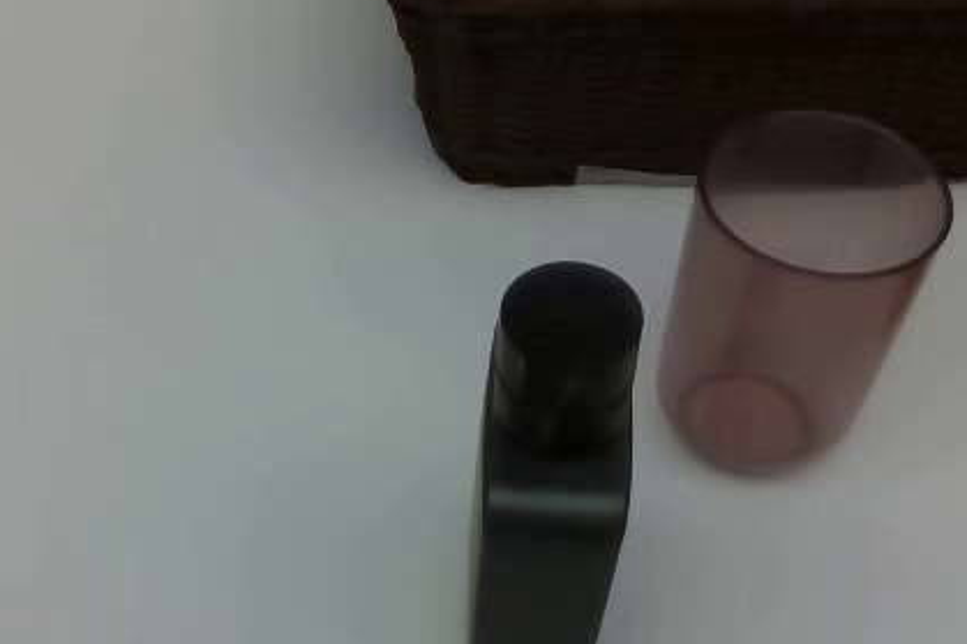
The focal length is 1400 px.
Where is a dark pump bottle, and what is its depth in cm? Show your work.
Position in the image: (559, 386)
Edge pixels: (479, 481), (628, 494)
Size in the image = √((628 - 479)² + (494 - 481)²) = 150 px
True size ≈ 3.4 cm
Distance from the camera = focal length · true size / size in the image = 1400 · 3.4 / 150 = 31.7 cm
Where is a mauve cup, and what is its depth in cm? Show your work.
Position in the image: (822, 220)
Edge pixels: (698, 454), (865, 120)
Size in the image = √((865 - 698)² + (454 - 120)²) = 373 px
True size ≈ 10.7 cm
Distance from the camera = focal length · true size / size in the image = 1400 · 10.7 / 373 = 40.2 cm
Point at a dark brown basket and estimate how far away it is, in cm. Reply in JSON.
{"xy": [571, 47], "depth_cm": 44.5}
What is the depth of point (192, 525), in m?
0.42
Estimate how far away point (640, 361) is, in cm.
46.2
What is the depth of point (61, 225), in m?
0.49
